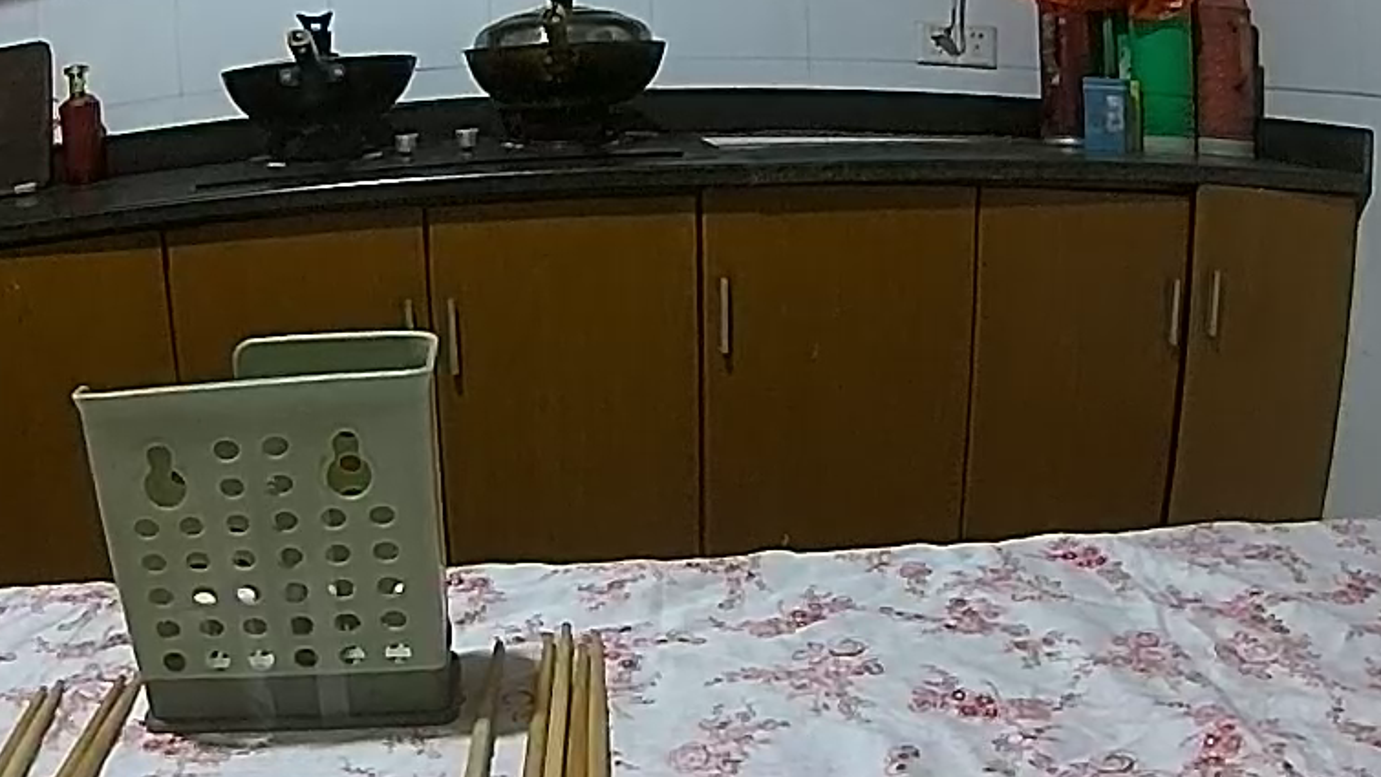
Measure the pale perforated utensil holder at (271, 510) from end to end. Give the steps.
Actual span ≈ 15.6 cm
Opposite edges: (254, 341), (275, 728)
Span in the image = √((275 − 254)² + (728 − 341)²) = 388 px
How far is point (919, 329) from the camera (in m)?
1.602
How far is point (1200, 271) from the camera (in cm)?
158.8
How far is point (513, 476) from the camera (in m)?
1.644
